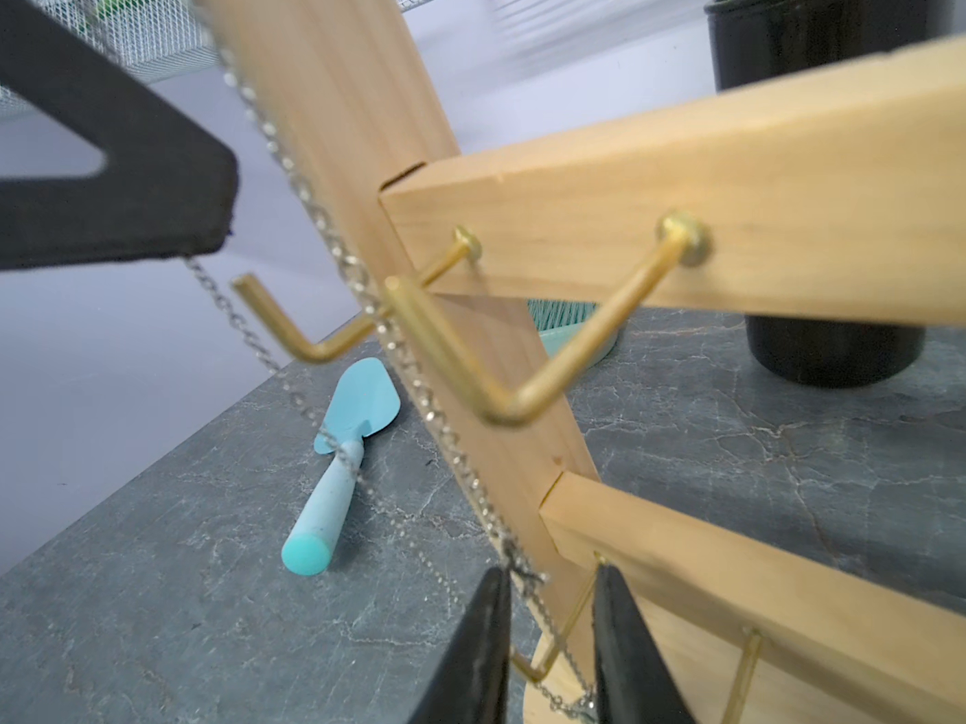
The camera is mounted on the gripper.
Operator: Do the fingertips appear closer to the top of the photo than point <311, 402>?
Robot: no
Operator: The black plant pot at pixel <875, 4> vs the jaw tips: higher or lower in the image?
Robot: higher
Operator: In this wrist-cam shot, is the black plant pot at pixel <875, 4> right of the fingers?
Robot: yes
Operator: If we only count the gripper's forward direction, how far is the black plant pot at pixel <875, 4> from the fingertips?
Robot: ~13.3 centimeters
